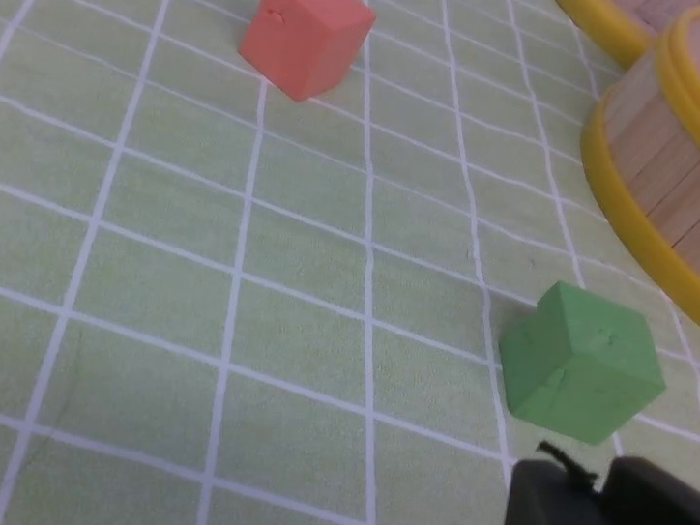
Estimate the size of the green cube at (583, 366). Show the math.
Real span: about 5.4 cm
Endpoints: (503, 335), (657, 395)
Apparent span = sqrt((657 - 503)^2 + (395 - 335)^2) = 165 px
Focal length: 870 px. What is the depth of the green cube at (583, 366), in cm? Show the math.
Distance = focal length * real span / apparent span = 870 * 5.4 / 165 = 28.5 cm
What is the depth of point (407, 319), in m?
0.305
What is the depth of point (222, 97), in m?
0.348
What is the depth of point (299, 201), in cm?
32.4
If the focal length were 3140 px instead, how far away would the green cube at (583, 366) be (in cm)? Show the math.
Distance = focal length * real span / apparent span = 3140 * 5.4 / 165 = 102.8 cm
